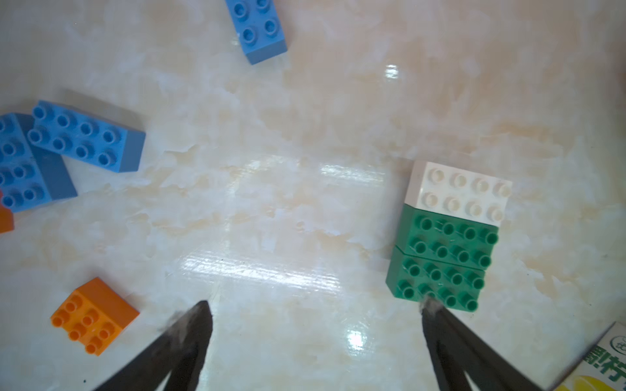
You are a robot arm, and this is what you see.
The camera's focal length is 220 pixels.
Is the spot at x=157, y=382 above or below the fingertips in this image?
In the image, the spot at x=157, y=382 is below the fingertips.
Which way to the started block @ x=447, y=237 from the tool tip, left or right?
To reach the started block @ x=447, y=237, the hand has to go right.
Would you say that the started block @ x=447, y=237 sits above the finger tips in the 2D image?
Yes.
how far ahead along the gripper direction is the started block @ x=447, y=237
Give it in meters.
Moving straight along its axis, the tool tip reaches the level of the started block @ x=447, y=237 after 0.069 meters.
